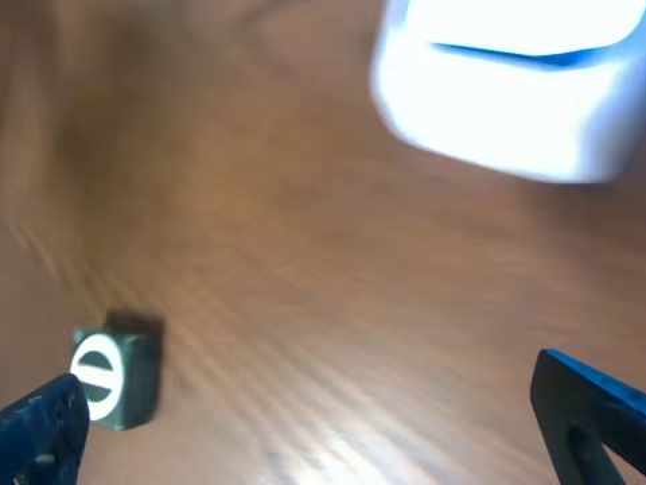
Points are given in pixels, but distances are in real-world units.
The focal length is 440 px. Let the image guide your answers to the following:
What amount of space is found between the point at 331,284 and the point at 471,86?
130 millimetres

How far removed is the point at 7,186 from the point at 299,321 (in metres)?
0.376

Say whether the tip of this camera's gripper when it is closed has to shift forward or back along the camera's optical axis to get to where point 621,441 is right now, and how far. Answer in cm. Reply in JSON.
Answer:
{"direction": "back", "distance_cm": 2.5}

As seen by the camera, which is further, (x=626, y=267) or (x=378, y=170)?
(x=378, y=170)

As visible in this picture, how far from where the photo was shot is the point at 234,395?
27.1 cm

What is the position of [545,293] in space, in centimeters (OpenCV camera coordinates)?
(10.0, 2.3, 20.2)

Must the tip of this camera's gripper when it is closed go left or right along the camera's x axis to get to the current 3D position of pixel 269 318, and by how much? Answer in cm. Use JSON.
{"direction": "left", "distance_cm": 2.7}

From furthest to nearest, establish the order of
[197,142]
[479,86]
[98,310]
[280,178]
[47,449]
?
[98,310], [197,142], [280,178], [479,86], [47,449]

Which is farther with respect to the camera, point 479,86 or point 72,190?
point 72,190

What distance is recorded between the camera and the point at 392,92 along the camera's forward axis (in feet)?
0.611

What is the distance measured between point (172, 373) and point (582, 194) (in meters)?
0.265

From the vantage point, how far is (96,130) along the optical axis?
373mm

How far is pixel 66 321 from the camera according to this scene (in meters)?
0.358

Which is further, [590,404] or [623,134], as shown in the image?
[623,134]

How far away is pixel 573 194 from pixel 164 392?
27.3cm

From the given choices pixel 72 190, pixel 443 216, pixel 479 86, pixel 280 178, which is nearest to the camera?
pixel 479 86

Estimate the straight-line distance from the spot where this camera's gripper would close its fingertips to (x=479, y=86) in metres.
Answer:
0.128

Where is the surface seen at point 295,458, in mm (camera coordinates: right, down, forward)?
(-16, 123, 247)

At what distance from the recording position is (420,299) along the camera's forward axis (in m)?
0.227

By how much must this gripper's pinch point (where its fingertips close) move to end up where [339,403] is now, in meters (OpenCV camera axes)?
(0.015, 0.053, 0.145)

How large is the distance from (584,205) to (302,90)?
0.171 metres

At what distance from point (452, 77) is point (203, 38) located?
0.232m

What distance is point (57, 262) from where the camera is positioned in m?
0.375

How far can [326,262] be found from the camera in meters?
0.254

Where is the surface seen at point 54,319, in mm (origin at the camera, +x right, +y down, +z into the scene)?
(-235, 68, 366)

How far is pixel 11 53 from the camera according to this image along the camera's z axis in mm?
467

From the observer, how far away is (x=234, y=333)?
277 mm
